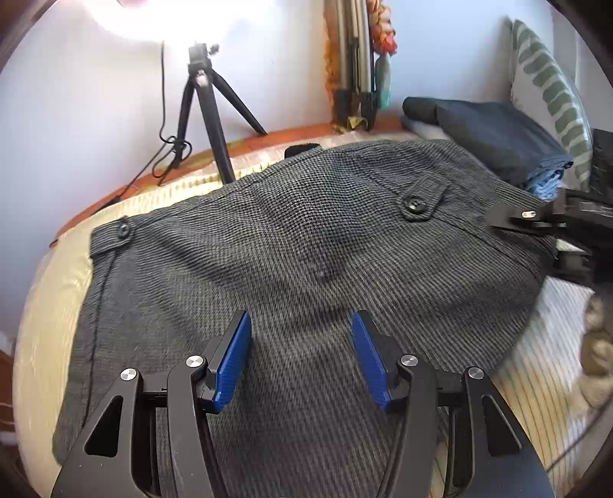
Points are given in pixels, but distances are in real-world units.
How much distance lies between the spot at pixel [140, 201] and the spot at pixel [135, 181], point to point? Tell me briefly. Best guess: 11.6 cm.
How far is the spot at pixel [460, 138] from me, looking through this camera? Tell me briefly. Around 22.5 cm.
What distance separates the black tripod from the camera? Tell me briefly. 21.9 cm.
